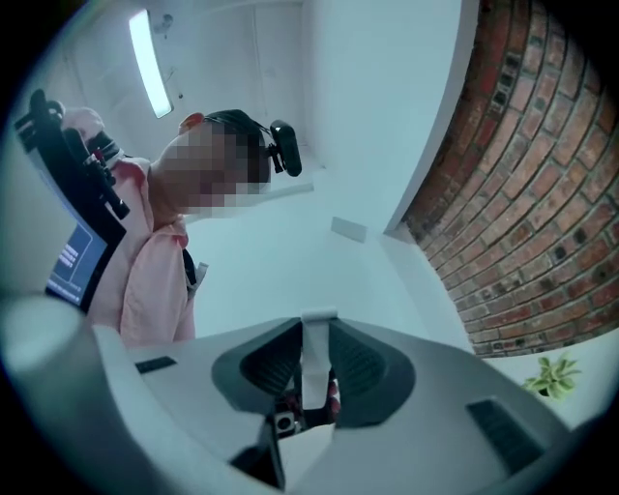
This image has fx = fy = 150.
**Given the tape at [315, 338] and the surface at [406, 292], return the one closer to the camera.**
The tape at [315, 338] is in front.

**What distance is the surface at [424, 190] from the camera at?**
About 54.2cm.

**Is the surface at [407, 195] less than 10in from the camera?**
no

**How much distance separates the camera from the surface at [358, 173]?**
Looks like 75.6cm.

